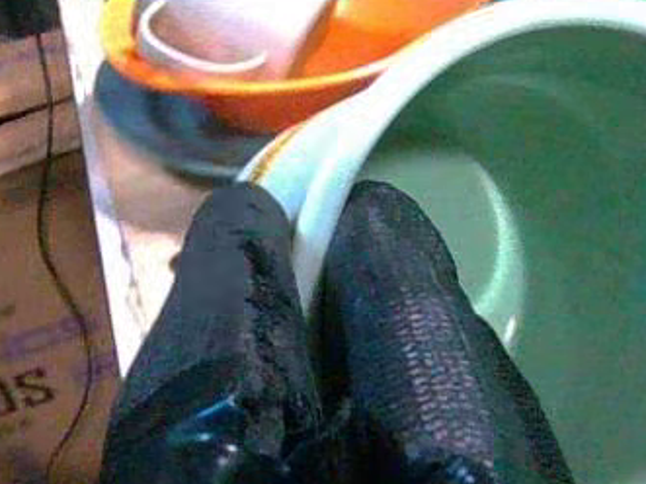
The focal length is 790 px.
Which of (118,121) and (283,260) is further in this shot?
(118,121)

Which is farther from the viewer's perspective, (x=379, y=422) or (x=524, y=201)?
(x=524, y=201)

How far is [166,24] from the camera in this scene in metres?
0.34

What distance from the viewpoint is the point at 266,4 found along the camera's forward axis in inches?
13.03

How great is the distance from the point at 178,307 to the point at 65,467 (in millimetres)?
1027

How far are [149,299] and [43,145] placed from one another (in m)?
0.53

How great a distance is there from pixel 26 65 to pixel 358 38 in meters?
0.64

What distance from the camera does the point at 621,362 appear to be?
0.450ft

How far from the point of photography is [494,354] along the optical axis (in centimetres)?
6.8

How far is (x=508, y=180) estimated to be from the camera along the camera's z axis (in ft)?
0.49

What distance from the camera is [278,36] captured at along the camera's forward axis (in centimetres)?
33.7

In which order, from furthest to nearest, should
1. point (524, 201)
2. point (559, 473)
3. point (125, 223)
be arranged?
point (125, 223) > point (524, 201) > point (559, 473)

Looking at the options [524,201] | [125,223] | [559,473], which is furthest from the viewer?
[125,223]

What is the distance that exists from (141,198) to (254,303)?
0.29 metres

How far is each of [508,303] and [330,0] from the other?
0.23 metres

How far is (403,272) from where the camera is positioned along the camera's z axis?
74mm

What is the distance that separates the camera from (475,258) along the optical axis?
15.7 centimetres

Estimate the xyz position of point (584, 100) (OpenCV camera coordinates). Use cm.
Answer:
(3.9, -2.1, 12.0)

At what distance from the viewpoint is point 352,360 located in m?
0.07

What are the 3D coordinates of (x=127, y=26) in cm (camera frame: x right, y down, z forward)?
(-9.6, -10.6, 37.3)

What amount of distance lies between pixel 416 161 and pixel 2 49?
0.92 m

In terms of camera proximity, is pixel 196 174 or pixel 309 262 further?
pixel 196 174

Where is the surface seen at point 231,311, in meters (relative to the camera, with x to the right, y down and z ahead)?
(-0.008, 0.006, 0.067)
